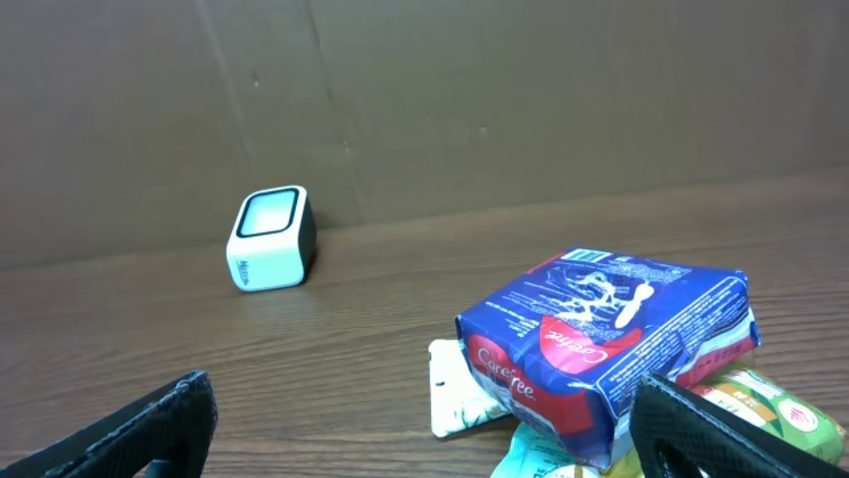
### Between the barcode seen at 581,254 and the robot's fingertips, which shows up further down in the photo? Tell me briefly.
In the photo, the robot's fingertips appear further down.

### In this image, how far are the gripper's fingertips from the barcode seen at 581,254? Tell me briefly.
Around 0.231 metres to the barcode seen at 581,254.

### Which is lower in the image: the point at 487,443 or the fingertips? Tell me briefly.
In the image, the point at 487,443 appears lower than the fingertips.

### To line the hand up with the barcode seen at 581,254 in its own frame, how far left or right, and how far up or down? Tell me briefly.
The gripper should go 0.110 metres right and 0.063 metres down.

